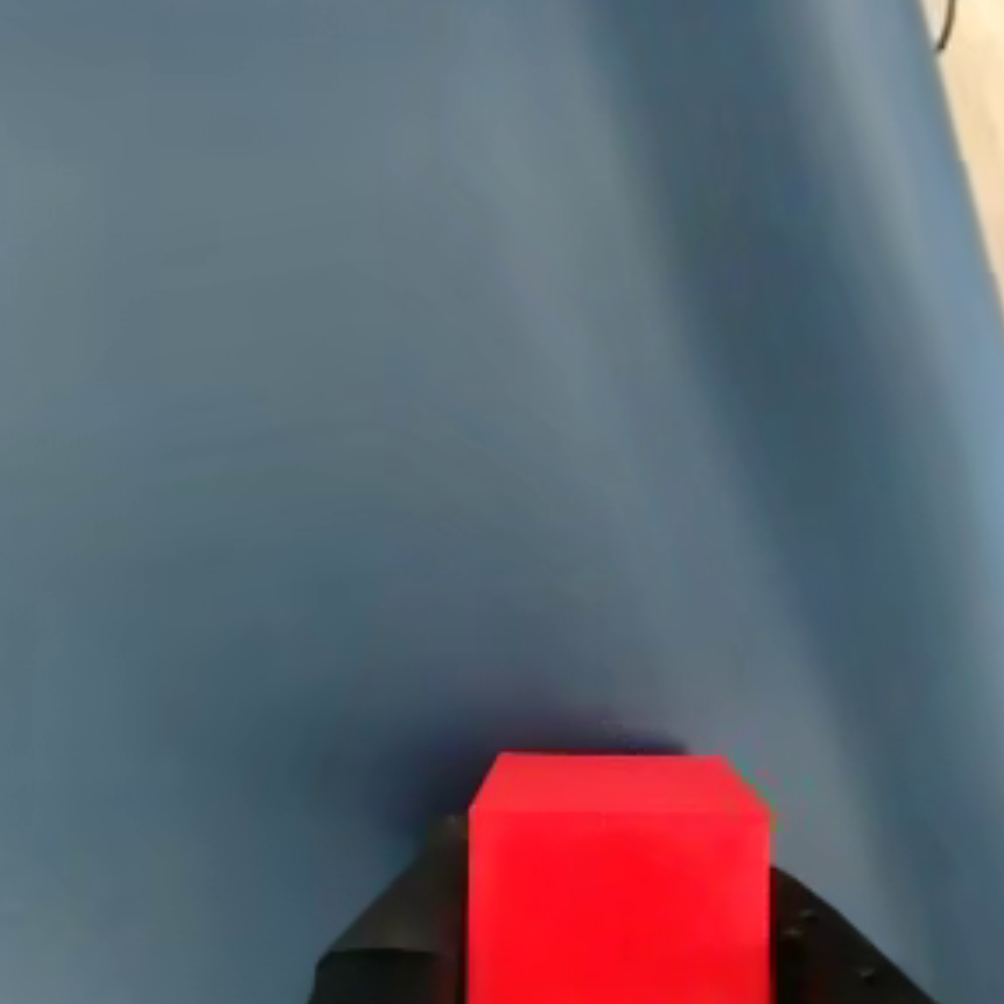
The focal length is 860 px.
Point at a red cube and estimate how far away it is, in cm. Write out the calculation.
Location: (613, 981)
Endpoints: (470, 937), (767, 937)
Span in the image = 767 − 470 = 297 px
Physical span ≈ 3.6 cm
Distance = focal length × physical span ÷ span in the image = 860 × 3.6 ÷ 297 = 10.4 cm
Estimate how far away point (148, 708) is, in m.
0.127
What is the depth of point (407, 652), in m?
0.136
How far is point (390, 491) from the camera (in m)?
0.136
